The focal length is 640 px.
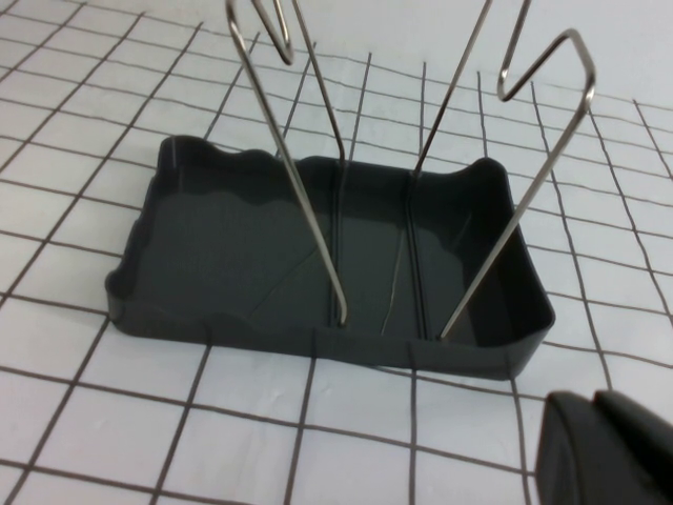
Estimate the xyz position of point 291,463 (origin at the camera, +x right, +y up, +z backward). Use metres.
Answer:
(-0.018, -0.081, -0.264)

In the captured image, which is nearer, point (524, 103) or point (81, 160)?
point (81, 160)

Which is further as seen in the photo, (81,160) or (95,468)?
(81,160)

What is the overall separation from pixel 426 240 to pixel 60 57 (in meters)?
0.299

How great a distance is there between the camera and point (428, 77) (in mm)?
534

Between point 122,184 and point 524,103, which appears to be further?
point 524,103

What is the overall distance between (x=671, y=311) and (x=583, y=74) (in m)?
0.258

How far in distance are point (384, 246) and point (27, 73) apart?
0.279 meters

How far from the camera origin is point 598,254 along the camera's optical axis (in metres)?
0.399

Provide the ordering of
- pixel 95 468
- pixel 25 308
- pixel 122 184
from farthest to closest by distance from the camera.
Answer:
1. pixel 122 184
2. pixel 25 308
3. pixel 95 468

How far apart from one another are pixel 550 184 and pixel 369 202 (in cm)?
14.1

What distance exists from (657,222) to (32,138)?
16.04 inches

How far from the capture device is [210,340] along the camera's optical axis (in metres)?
0.297

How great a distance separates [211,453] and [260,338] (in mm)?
58

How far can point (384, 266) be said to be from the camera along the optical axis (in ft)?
1.168

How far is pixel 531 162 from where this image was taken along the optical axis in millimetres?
464

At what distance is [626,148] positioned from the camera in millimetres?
499

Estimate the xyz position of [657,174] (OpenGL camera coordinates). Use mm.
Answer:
(241, 69, -480)

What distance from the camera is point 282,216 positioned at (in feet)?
1.228

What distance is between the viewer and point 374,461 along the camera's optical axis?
27.1cm

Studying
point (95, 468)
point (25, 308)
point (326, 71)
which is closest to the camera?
point (95, 468)

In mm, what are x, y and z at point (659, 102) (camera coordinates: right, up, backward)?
(282, 142, -557)

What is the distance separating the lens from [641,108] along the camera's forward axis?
55.0cm
